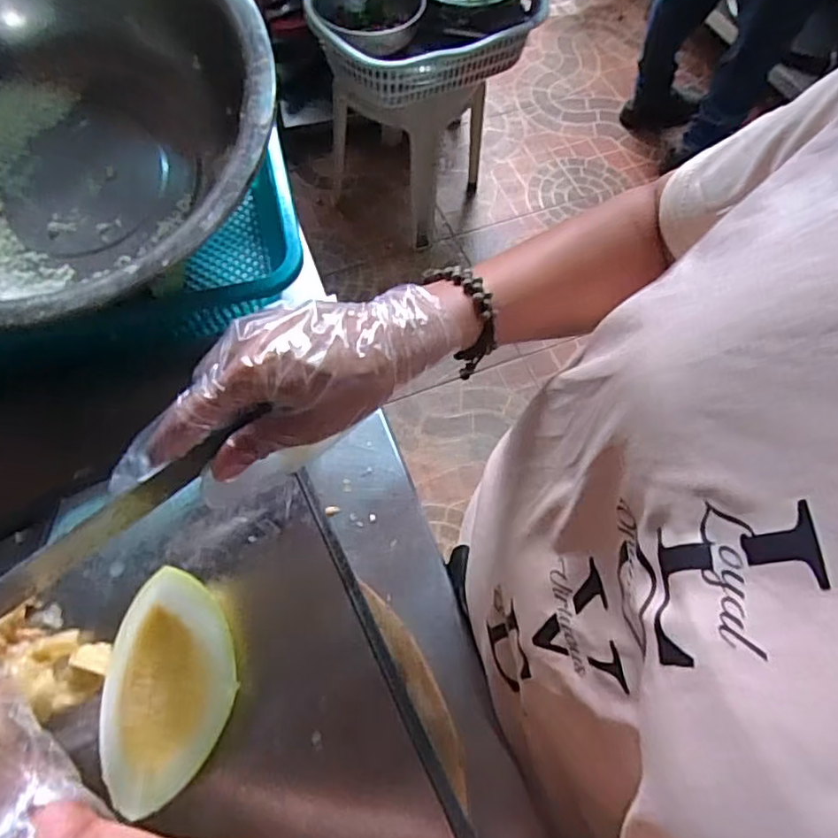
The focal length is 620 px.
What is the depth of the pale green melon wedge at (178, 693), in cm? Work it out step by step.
Endpoints: (200, 581), (122, 818)
Real span ≈ 13.4 cm
Span in the image = √((200 - 122)² + (818 - 581)²) = 250 px
Distance from the camera = focal length · real span / span in the image = 620 · 13.4 / 250 = 33.2 cm
